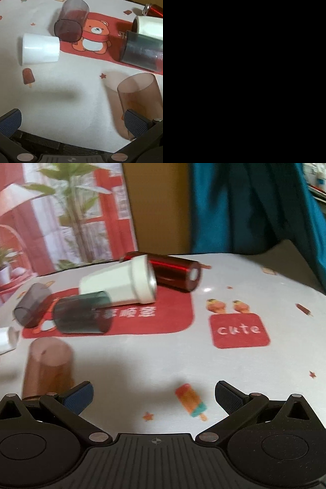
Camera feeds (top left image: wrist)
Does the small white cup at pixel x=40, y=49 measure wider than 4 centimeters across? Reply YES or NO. YES.
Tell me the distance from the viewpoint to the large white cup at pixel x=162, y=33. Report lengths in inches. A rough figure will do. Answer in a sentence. The large white cup at pixel x=162, y=33 is at a depth of 12 inches.
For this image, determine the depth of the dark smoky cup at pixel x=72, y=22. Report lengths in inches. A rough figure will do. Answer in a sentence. The camera is separated from the dark smoky cup at pixel x=72, y=22 by 12 inches.
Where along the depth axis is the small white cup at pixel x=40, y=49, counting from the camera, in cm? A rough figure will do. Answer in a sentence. The estimated depth of the small white cup at pixel x=40, y=49 from the camera is 26 centimeters.
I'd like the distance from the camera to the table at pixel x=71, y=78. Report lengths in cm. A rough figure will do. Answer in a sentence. The z-distance from the camera to the table at pixel x=71, y=78 is 29 centimeters.
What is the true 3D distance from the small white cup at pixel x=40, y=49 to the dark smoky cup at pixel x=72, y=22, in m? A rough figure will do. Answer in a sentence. Going straight from the small white cup at pixel x=40, y=49 to the dark smoky cup at pixel x=72, y=22 covers 0.09 meters.
